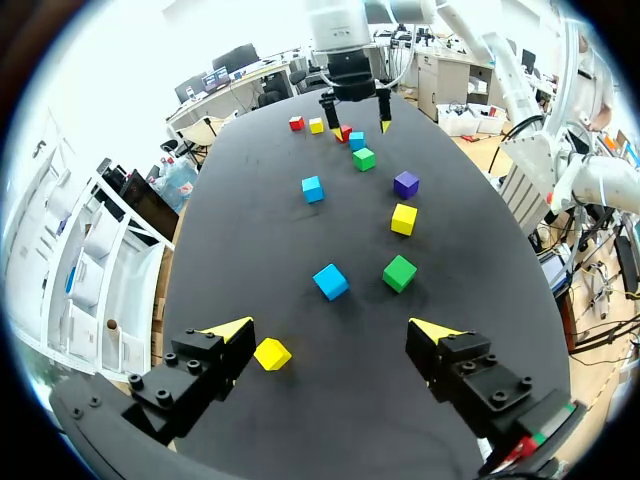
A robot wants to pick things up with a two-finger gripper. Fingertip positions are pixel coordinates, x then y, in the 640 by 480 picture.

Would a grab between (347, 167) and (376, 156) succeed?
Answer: Yes

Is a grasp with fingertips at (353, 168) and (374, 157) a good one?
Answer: Yes

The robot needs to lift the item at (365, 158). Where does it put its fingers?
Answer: [[353, 169], [376, 157]]

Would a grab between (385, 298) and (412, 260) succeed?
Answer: Yes

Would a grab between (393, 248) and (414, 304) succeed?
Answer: Yes

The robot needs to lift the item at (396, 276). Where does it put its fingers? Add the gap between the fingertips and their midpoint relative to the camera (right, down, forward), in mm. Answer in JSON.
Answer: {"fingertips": [[394, 307], [402, 250]], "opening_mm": 82, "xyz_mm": [90, 42, 262]}

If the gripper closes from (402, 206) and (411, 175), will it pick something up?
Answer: Yes

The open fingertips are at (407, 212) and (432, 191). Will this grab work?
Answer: No

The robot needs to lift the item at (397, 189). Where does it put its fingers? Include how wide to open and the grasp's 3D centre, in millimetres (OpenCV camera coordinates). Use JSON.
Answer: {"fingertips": [[383, 186], [427, 191]], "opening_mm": 76, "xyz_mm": [128, -94, 332]}

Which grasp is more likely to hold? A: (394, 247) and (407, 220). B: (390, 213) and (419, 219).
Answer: B

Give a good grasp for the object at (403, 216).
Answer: [[387, 218], [420, 228]]

